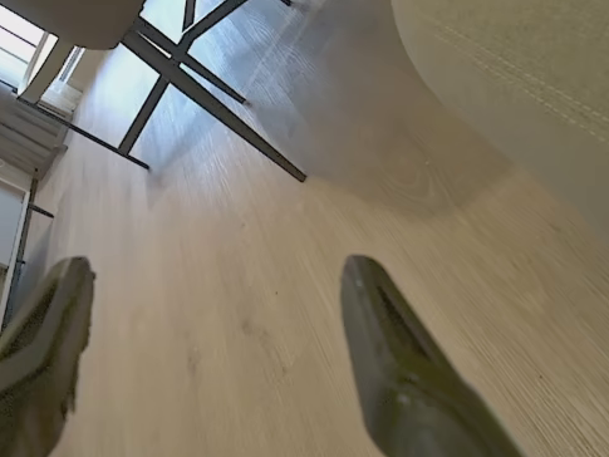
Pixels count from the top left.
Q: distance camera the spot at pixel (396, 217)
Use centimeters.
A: Roughly 89.2 centimeters.
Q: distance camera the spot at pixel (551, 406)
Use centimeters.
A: Roughly 61.3 centimeters.
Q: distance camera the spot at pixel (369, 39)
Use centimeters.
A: Roughly 114.8 centimeters.
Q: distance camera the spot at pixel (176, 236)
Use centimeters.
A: Roughly 154.5 centimeters.
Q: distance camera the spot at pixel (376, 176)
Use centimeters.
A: Roughly 97.1 centimeters.
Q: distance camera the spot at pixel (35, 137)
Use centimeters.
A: Roughly 351.1 centimeters.
